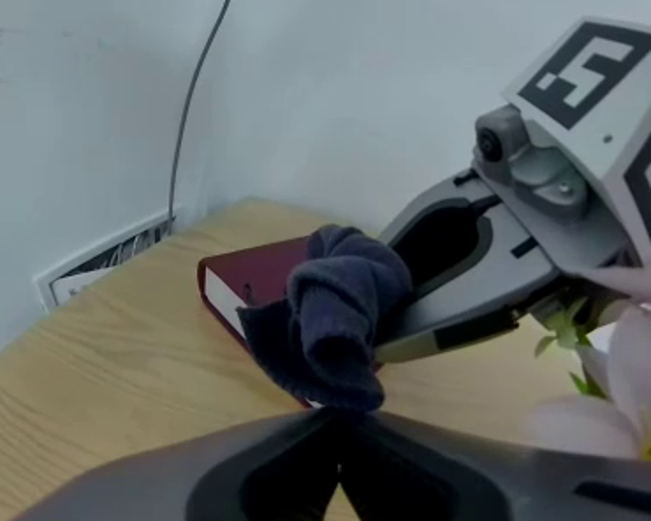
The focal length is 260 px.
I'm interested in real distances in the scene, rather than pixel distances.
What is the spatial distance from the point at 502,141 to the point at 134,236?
1.766 feet

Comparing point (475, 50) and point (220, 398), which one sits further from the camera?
point (475, 50)

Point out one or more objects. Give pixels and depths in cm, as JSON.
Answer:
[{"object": "cloth", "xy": [342, 308], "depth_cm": 7.7}, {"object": "book", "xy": [245, 278], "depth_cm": 19.8}]

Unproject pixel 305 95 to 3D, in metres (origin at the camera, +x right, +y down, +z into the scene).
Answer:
(-0.042, -0.330, 0.490)

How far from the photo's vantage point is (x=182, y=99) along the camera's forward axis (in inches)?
17.10

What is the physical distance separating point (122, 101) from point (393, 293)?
1.531 ft

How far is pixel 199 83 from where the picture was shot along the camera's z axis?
17.13 inches

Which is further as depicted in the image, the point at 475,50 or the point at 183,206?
the point at 183,206

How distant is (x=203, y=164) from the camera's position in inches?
19.64

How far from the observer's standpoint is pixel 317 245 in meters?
0.150

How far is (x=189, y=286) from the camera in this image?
9.92 inches

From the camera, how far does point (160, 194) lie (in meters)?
0.477

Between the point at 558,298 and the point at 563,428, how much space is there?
196mm

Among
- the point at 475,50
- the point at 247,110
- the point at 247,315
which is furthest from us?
the point at 247,110

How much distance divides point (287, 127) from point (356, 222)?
0.248 metres

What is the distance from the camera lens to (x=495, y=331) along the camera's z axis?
104 millimetres

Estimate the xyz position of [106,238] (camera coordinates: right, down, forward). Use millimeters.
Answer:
(-360, -41, 371)

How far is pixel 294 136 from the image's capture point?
0.527 meters
